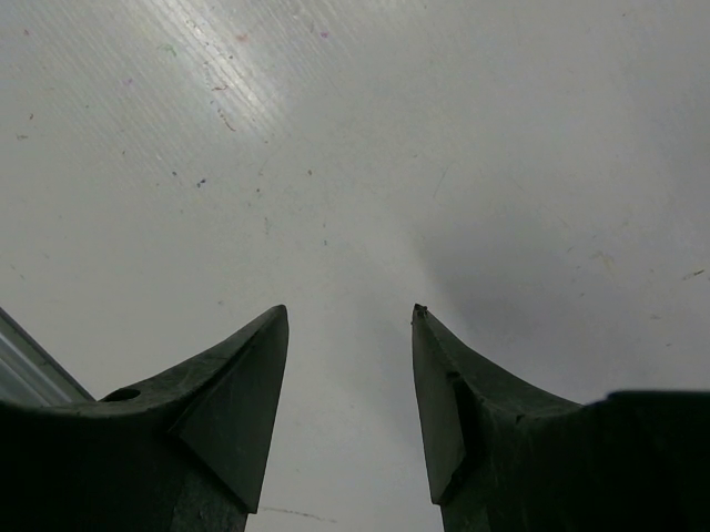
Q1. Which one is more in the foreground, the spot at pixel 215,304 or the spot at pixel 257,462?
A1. the spot at pixel 257,462

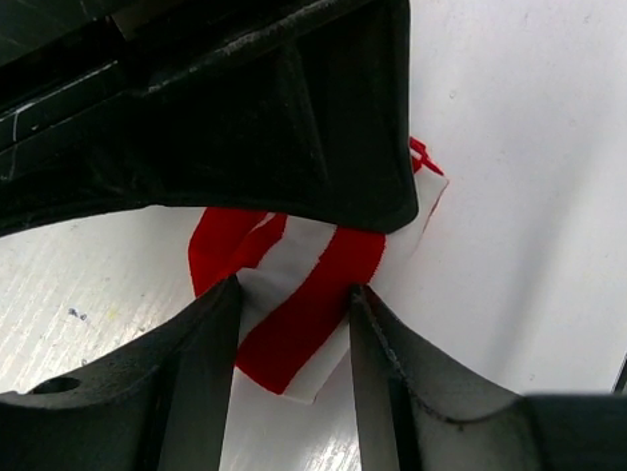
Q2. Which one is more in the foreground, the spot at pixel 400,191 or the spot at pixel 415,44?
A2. the spot at pixel 400,191

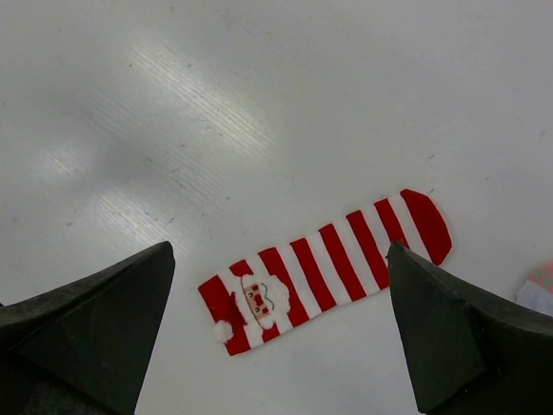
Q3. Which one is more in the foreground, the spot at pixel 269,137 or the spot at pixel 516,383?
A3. the spot at pixel 516,383

